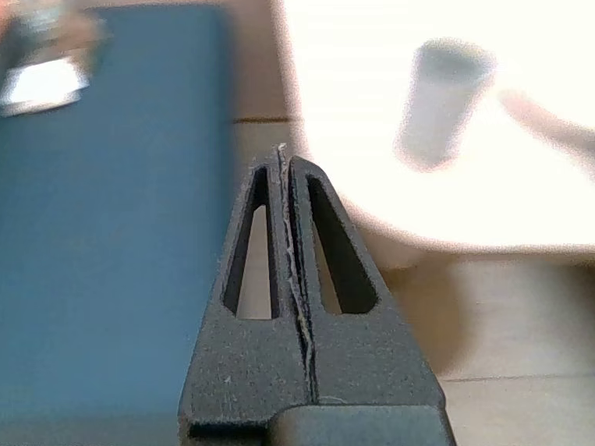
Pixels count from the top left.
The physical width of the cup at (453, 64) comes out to 60 mm.
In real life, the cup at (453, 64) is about 128 mm long.
